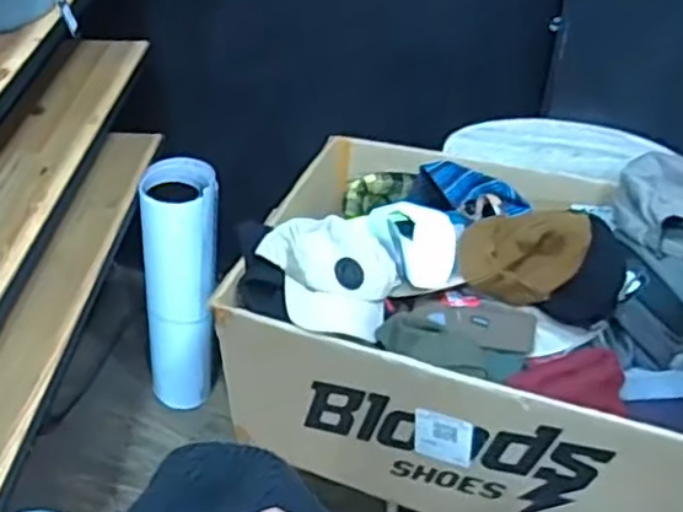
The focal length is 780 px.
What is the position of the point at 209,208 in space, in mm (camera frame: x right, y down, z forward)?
(-265, -96, 1540)

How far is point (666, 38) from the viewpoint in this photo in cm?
133.8

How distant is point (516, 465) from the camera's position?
1.076 m

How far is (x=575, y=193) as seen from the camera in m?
1.338

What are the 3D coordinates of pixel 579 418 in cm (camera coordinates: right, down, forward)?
(27.8, 19.1, 98.0)

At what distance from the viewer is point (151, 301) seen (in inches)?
66.49

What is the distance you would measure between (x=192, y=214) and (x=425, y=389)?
0.667 meters

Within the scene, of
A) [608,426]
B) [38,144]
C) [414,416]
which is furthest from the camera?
[38,144]

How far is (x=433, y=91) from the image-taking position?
5.305 feet

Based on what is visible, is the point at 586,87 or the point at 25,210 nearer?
the point at 25,210

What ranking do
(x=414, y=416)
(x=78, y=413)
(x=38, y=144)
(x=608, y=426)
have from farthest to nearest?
(x=78, y=413) > (x=38, y=144) > (x=414, y=416) > (x=608, y=426)

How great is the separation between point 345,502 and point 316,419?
20.65 inches

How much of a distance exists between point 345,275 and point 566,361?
32.4 cm

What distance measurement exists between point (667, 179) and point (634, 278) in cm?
18.0

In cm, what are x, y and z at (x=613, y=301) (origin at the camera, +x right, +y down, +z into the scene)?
(38.1, 6.3, 117.3)

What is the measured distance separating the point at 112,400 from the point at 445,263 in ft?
3.377

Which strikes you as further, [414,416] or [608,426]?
[414,416]

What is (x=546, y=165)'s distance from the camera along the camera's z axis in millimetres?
1362

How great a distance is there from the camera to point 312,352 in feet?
3.912

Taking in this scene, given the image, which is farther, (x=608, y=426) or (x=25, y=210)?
(x=25, y=210)

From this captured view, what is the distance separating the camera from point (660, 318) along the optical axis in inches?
46.53

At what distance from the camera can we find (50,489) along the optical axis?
1.597 meters

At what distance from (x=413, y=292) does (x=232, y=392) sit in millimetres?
326
